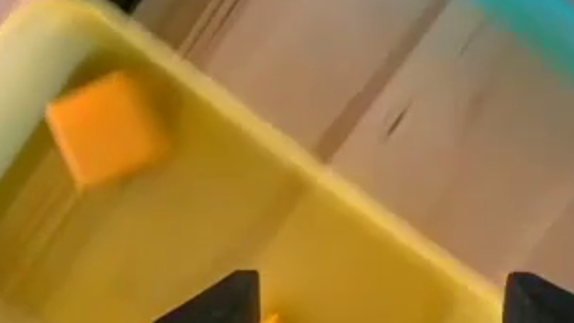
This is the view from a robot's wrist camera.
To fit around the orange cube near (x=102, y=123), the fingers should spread 3 cm.
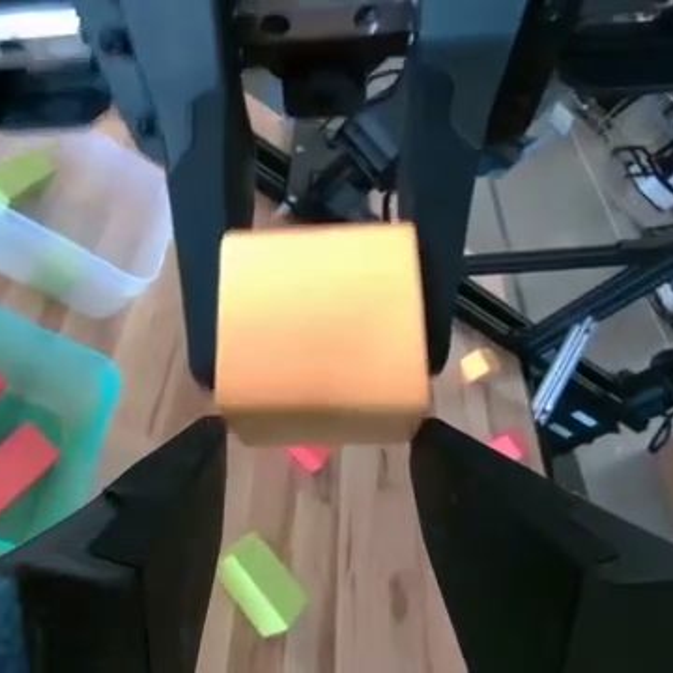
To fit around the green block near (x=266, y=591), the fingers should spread 4 cm.
